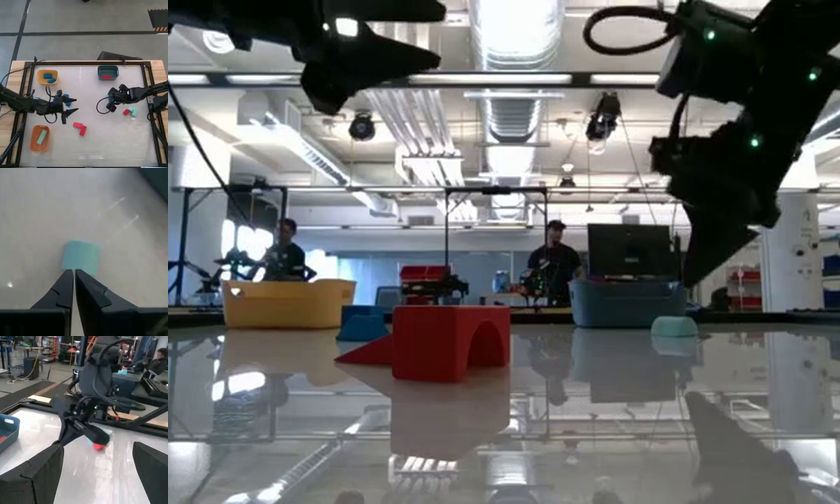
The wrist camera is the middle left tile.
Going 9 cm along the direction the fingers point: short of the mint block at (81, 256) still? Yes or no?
No.
